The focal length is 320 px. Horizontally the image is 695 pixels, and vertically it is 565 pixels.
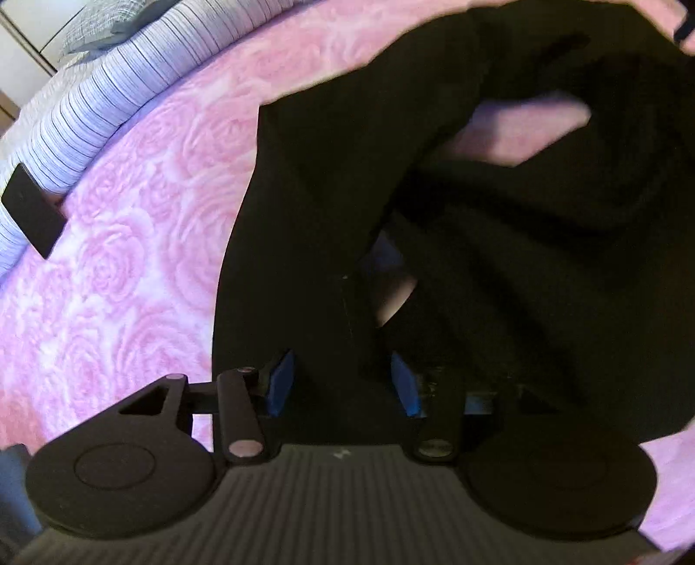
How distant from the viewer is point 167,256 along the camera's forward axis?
0.791 ft

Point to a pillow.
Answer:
(108,21)

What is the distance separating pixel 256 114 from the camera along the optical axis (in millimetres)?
262

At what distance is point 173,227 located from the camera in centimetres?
24.7

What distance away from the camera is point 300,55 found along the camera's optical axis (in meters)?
0.279

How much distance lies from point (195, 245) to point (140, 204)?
0.101m

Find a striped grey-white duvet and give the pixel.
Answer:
[95,100]

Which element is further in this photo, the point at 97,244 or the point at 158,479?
the point at 97,244

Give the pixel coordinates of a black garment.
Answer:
(499, 226)

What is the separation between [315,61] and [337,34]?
5.6 centimetres

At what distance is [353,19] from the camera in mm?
284

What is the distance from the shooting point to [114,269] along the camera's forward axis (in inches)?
9.93

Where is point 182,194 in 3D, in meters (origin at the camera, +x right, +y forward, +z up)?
(-0.153, 0.254, 0.082)

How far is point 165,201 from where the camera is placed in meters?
0.257

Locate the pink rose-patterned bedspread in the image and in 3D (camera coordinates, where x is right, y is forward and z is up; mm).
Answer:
(130,260), at (-208, 250, 24)

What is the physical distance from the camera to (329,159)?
0.690 feet

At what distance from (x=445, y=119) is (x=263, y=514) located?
22.4cm

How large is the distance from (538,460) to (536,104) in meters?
0.274

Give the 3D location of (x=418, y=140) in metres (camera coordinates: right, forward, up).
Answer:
(0.042, 0.190, 0.093)

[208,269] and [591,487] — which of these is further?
[208,269]
